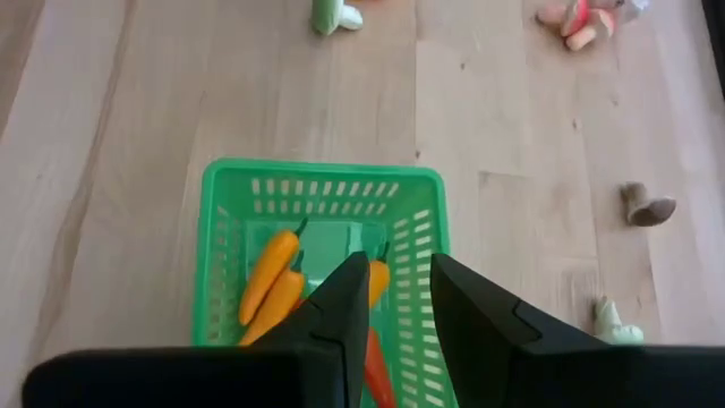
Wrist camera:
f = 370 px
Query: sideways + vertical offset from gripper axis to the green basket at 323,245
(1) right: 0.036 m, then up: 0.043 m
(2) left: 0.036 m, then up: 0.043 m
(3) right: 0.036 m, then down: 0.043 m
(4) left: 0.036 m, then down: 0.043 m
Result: 4
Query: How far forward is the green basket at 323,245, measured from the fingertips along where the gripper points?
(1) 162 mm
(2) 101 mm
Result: 2
